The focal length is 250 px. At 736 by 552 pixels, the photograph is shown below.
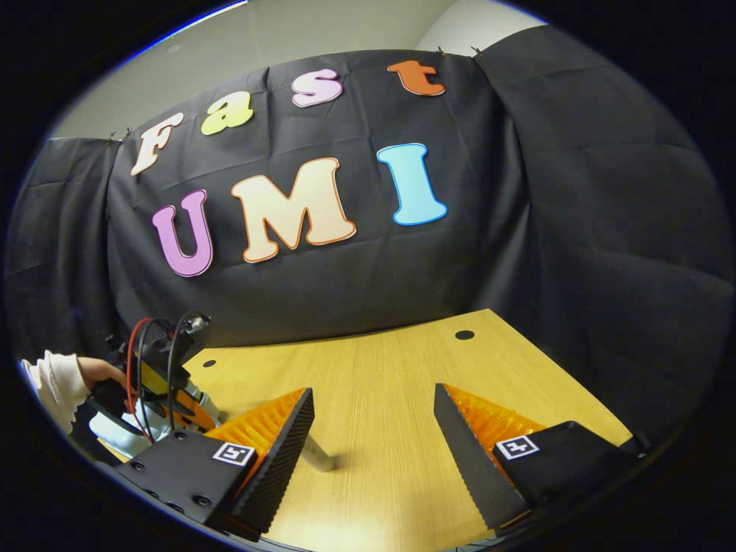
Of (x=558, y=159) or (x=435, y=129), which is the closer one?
(x=558, y=159)

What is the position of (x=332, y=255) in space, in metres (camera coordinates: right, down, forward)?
(-0.104, -0.068, 0.714)

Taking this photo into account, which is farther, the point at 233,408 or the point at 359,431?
the point at 233,408

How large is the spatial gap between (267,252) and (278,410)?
0.662m

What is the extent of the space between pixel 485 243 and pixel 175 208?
1081 millimetres

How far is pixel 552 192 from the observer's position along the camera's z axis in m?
0.586

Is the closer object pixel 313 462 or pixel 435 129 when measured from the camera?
pixel 313 462

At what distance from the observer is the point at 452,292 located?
757mm

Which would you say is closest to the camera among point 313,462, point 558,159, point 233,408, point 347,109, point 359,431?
point 313,462

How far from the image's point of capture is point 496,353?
499 millimetres

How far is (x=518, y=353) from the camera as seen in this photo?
1.545 ft

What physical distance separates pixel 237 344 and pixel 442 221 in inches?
32.62

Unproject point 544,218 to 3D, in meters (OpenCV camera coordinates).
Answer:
(0.589, -0.227, 0.650)

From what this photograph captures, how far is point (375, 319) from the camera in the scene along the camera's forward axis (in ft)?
2.482

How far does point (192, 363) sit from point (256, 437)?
2.808 ft

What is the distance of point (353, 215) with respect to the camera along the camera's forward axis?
2.317ft

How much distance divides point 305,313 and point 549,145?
1013 millimetres

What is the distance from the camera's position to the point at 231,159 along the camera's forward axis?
0.656 m

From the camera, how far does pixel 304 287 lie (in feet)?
2.372

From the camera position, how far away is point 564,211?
563 millimetres

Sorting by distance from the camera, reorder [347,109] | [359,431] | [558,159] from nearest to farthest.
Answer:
[359,431], [558,159], [347,109]

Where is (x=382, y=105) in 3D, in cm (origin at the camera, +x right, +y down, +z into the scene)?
(4.6, -67.3, 66.0)

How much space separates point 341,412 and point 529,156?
3.325ft
